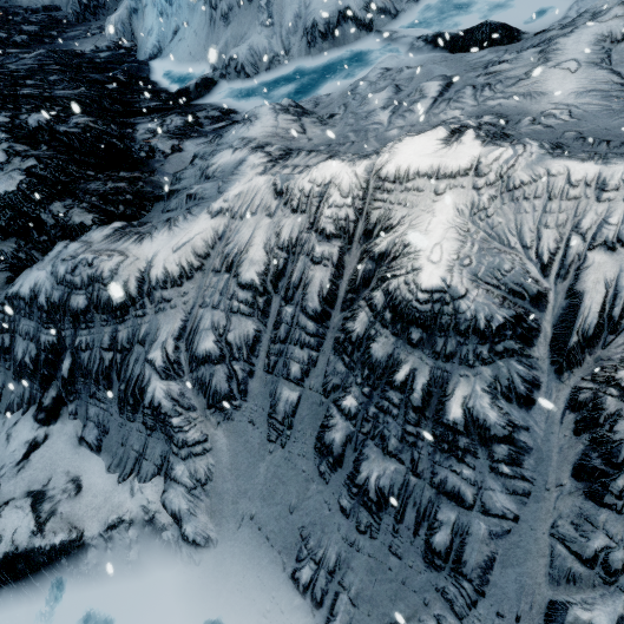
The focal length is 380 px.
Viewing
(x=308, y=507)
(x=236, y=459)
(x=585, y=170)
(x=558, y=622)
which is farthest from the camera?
(x=236, y=459)

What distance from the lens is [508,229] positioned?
287cm

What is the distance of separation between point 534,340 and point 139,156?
23.3 ft

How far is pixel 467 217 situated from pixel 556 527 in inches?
88.0

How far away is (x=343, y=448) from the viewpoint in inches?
128

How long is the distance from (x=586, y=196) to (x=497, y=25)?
5206 millimetres

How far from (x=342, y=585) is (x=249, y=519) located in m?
1.05

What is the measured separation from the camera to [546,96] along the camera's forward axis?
13.8 ft

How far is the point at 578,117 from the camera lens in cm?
384

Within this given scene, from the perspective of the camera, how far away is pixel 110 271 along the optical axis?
15.0 ft

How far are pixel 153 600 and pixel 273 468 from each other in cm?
192

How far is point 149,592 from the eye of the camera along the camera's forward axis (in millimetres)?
3883

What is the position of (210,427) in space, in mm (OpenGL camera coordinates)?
(-1076, -1230, -3988)

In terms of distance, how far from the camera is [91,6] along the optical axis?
608 inches

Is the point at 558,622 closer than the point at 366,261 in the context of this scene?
Yes

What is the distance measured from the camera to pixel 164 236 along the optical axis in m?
4.71

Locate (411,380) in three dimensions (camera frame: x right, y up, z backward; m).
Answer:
(0.75, -0.52, -2.84)

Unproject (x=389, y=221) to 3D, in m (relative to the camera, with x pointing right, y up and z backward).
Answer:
(0.68, 0.79, -3.29)

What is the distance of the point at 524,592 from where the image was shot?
2.42 meters

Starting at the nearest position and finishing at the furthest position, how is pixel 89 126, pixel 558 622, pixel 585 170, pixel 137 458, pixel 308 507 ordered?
1. pixel 558 622
2. pixel 585 170
3. pixel 308 507
4. pixel 137 458
5. pixel 89 126

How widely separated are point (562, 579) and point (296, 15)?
10.5 meters

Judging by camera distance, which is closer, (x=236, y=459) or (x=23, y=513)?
(x=236, y=459)

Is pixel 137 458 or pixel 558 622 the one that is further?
pixel 137 458
